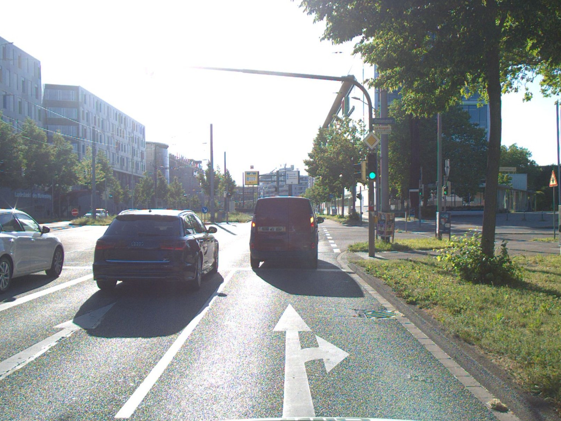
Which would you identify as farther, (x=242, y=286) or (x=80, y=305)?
(x=242, y=286)

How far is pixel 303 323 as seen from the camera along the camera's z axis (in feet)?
24.9

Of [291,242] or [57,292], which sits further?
[291,242]

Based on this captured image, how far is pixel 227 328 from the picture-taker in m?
7.34

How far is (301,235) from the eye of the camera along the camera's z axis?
13.8 metres

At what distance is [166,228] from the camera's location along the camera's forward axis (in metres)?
9.33

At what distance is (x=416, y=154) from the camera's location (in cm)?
6283

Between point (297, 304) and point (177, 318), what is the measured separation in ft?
6.67

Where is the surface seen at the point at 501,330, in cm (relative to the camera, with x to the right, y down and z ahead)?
(242, 125, 615)

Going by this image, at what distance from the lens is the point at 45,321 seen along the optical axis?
774cm

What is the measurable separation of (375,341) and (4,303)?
19.2 feet

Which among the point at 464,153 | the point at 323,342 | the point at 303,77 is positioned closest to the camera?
the point at 323,342

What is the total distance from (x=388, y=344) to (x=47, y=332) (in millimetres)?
4127

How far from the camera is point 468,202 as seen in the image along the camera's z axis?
77421 mm

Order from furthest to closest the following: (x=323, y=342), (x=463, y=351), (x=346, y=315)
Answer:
(x=346, y=315) > (x=323, y=342) > (x=463, y=351)

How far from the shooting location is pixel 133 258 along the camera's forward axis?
912 cm

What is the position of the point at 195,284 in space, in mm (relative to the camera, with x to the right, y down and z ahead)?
(-1484, 1236, 9934)

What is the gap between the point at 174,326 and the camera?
24.4 feet

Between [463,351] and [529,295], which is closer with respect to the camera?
[463,351]

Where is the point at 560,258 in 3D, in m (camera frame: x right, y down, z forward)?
(7.17, 1.17, 14.32)

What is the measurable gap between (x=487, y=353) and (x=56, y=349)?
4.53m

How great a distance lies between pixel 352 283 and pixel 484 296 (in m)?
3.72

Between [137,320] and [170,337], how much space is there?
124cm
